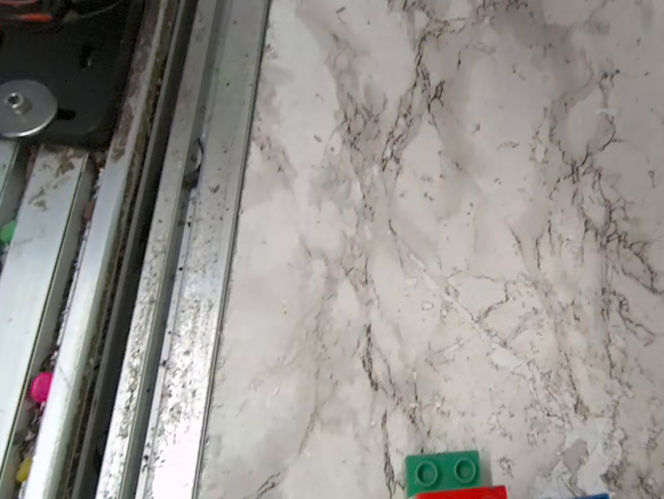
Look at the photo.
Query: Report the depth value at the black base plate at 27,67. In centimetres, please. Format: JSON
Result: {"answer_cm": 30.8}
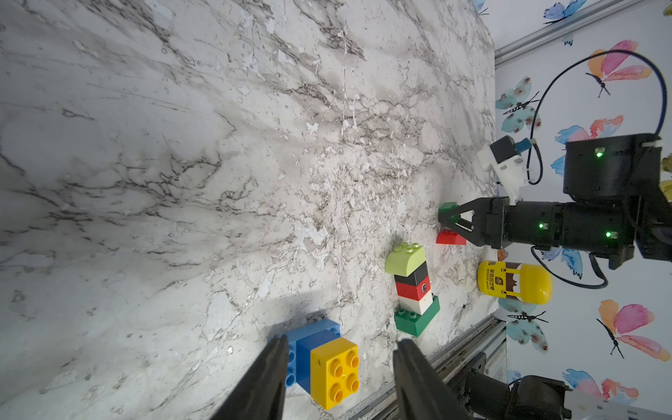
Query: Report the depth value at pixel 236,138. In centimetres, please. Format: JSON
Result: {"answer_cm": 18.2}
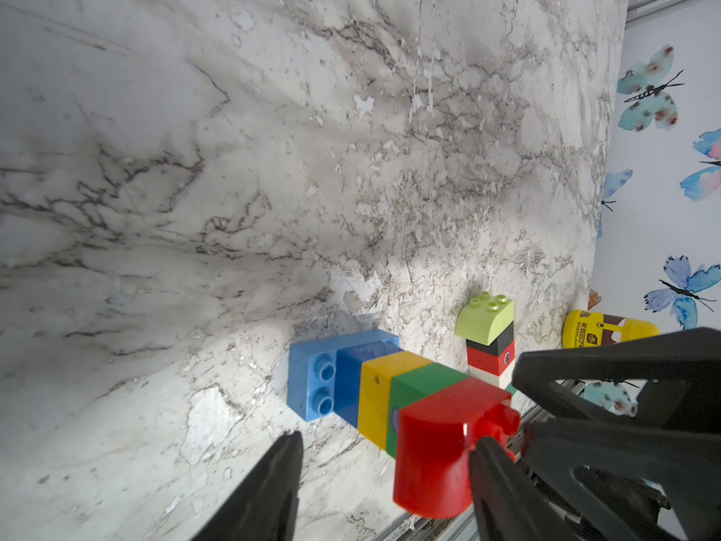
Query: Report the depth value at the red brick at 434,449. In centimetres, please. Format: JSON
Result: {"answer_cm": 9.4}
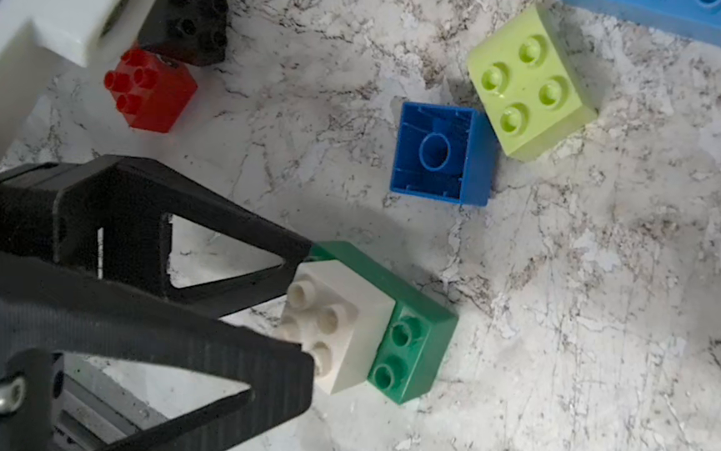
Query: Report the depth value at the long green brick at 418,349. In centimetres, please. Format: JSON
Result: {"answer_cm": 20.7}
